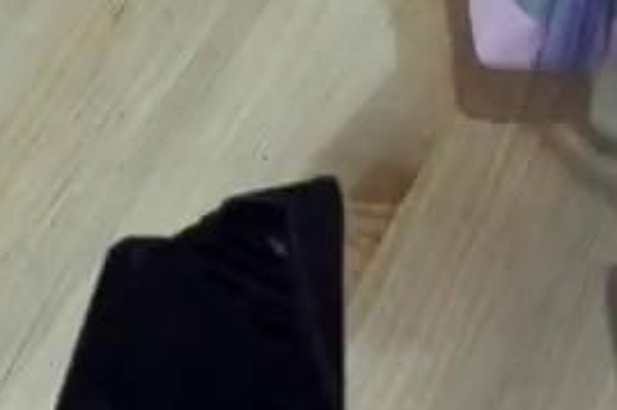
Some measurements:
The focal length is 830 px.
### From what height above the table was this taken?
The camera is at 30.2 centimetres.

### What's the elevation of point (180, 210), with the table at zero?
Its height is 0.0 centimetres.

